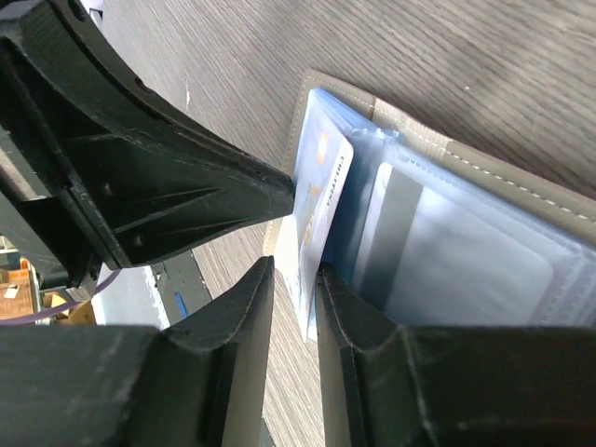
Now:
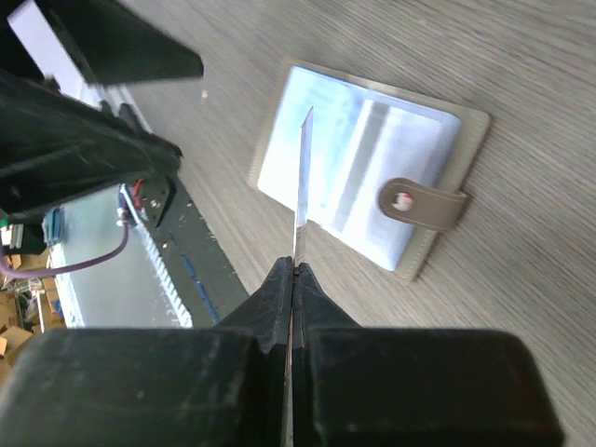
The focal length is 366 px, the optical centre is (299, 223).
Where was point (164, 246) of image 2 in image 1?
[158, 276]
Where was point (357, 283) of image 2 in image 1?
hidden
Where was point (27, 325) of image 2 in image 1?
hidden
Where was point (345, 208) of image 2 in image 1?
hidden
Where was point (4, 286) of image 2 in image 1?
hidden
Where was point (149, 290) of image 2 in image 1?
[151, 317]
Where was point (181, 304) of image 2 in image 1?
hidden
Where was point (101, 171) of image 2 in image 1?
moved
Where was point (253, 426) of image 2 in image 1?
on the gripper
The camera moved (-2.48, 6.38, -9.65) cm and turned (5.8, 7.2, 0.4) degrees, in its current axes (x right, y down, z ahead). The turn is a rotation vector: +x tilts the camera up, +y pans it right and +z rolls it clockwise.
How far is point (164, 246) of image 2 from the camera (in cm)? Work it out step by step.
Match in image 1: (158, 276)
Lens distortion: small
With the camera's turn undone = (158, 276) rotated by (-5.8, -7.2, -0.4) degrees = (99, 320)
Shift in y = 320 - 246 = 74 px
Pixels from centre = 320 - 223 = 97 px
Depth = (focal length * move down - pixels from centre * move ahead) / shift = (366 * 6.38 - 97 * (-9.65)) / 74 = (2335.08 - (-936.05)) / 74 = 3271.13 / 74 = 44.2 cm
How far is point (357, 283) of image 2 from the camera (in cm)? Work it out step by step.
Match in image 1: hidden, so can't triangulate
Depth by eye ≈ 24.8 cm
